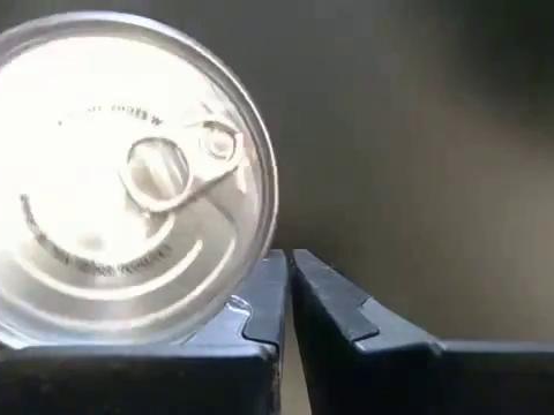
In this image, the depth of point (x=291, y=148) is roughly 13.3 cm.
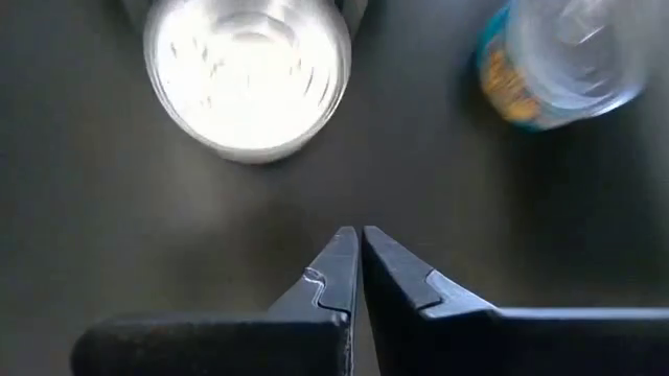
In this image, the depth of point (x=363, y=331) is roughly 18.3 cm.
